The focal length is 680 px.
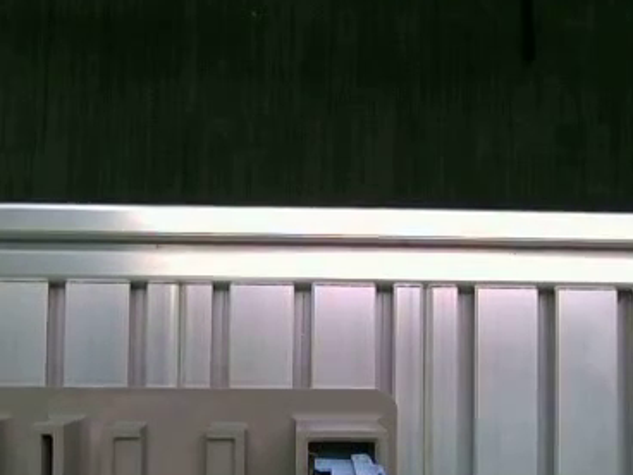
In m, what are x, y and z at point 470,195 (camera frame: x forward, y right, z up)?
(1.178, 0.264, 0.070)

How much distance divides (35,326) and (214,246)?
0.308 feet

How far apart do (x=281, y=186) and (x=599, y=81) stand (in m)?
0.59

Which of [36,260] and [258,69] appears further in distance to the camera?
[258,69]

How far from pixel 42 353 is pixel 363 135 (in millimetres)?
921

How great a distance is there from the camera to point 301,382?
1.061 ft

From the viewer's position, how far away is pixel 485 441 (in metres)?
0.32

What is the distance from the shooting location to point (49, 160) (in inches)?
46.32

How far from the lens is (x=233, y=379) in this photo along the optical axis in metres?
0.32

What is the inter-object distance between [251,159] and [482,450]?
0.91 meters

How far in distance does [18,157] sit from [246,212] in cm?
97.3

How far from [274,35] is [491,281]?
96.6 centimetres

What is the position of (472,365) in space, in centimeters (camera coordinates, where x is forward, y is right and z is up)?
(32.8, 7.6, -6.3)

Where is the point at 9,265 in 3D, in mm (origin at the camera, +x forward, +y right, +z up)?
(330, -148, -14)

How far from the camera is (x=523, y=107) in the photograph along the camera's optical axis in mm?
1204

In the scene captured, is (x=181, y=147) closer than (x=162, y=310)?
No

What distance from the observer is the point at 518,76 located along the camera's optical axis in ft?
3.98

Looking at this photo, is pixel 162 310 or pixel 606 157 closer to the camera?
pixel 162 310

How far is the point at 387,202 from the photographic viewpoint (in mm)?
1173

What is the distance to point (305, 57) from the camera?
1208mm

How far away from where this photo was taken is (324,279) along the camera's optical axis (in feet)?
1.09
